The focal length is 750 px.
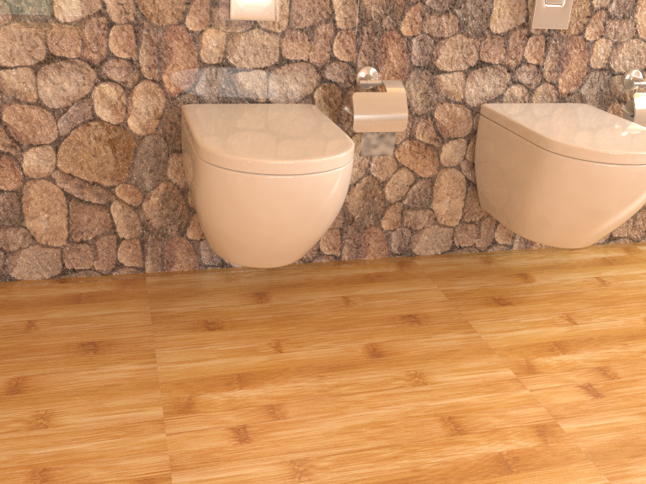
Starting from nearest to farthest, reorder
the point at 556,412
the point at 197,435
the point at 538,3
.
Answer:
1. the point at 197,435
2. the point at 556,412
3. the point at 538,3

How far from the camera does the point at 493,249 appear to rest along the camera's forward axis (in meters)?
2.45

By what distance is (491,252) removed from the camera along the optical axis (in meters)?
2.45

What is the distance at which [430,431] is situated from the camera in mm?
1597

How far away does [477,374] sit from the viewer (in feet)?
5.92

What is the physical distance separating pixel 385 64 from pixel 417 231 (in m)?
0.54

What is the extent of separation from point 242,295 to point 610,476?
1045 mm

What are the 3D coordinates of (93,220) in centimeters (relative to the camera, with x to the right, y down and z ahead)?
(-63, -6, 205)

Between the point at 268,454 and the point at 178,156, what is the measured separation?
2.94ft

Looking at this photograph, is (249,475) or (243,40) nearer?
(249,475)

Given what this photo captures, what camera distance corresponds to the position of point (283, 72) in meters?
2.02

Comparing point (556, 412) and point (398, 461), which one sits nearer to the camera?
point (398, 461)

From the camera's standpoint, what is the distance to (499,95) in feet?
7.29

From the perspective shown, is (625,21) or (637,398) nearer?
(637,398)

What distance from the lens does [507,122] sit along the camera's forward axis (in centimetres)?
207

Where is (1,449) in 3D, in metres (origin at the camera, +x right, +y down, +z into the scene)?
(-0.62, 0.40, 1.46)

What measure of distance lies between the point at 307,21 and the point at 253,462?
3.75 feet

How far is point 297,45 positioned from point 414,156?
0.50 metres

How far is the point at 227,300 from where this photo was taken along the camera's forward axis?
2.07 m

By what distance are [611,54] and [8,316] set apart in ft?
6.20

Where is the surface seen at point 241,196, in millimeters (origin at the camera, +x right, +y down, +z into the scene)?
(-178, -99, 1623)

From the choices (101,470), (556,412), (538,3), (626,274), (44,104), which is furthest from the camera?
(626,274)

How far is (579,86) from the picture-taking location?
2285 mm
